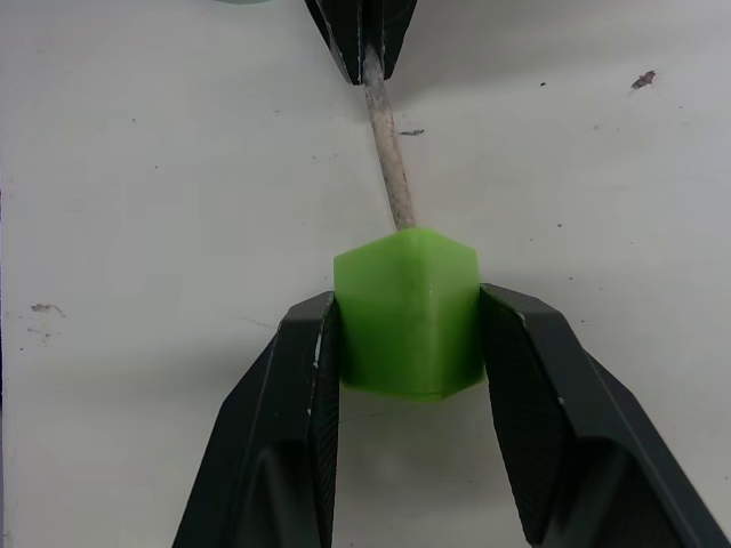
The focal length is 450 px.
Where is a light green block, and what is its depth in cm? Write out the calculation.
Pixel: (406, 307)
Edge pixels: (404, 230), (414, 400)
Size in the image = √((414 - 404)² + (400 - 230)²) = 170 px
Physical size ≈ 3.0 cm
Depth = focal length · physical size / size in the image = 450 · 3.0 / 170 = 7.9 cm
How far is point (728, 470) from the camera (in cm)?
9.3
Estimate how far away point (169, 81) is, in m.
0.113
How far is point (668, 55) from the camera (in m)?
0.112
